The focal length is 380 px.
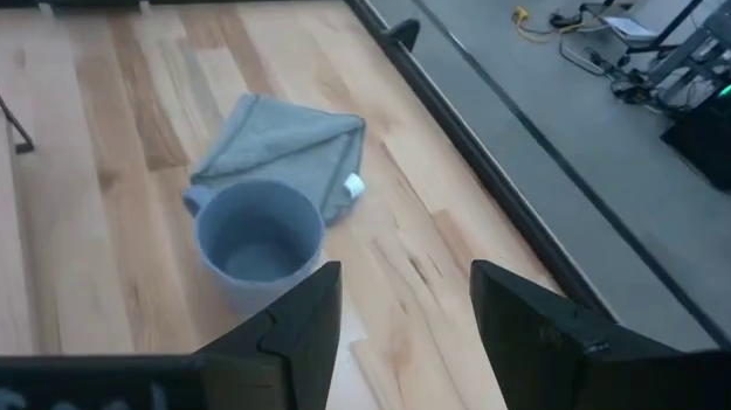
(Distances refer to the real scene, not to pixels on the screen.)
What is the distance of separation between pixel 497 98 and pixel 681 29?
6.013ft

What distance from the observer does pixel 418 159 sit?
0.48 meters

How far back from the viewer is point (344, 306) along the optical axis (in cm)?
35.3

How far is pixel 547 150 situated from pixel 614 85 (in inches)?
40.91

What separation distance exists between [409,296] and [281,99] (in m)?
0.29

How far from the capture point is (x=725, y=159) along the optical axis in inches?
82.94

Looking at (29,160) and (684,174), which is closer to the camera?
(29,160)

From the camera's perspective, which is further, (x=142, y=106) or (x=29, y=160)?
(x=142, y=106)

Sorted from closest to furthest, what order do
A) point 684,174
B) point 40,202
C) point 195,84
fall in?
1. point 40,202
2. point 195,84
3. point 684,174

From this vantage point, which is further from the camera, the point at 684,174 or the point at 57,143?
the point at 684,174

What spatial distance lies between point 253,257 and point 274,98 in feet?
0.66

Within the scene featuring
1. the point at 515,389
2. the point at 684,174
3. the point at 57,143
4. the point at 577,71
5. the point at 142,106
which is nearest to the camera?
the point at 515,389

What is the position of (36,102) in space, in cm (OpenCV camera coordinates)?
(-34.4, -10.8, 39.8)

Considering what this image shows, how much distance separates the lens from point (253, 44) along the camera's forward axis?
0.53m

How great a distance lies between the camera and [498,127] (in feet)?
6.52

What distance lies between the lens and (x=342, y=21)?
0.62 metres

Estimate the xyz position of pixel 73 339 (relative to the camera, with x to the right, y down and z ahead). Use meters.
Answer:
(-0.223, 0.103, 0.288)

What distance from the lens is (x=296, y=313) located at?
0.237 ft

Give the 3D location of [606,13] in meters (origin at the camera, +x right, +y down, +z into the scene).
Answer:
(1.882, -1.498, 2.925)

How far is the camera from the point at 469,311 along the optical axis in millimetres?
380

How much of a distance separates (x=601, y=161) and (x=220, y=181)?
2.20 metres

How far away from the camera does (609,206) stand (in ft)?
6.07

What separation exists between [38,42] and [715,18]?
3037 mm
